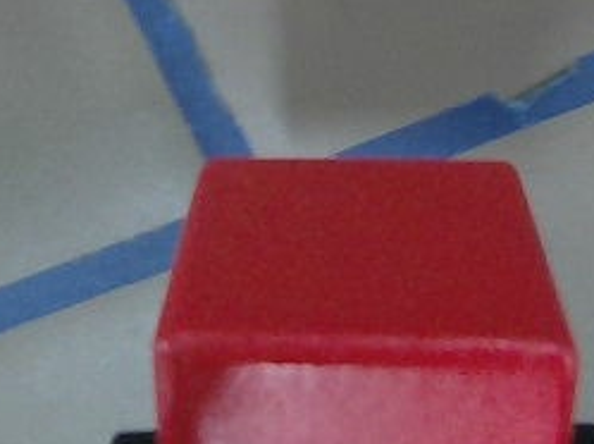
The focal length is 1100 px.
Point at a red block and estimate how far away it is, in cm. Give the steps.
Pixel: (366, 352)
Edge pixels: (157, 403), (570, 408)
Apparent span = √((570 − 157)² + (408 − 403)²) = 413 px
True span ≈ 4.8 cm
Distance = focal length × true span ÷ apparent span = 1100 × 4.8 ÷ 413 = 12.8 cm
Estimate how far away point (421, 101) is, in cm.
21.8
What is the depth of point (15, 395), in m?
0.25
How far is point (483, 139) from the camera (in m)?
0.22
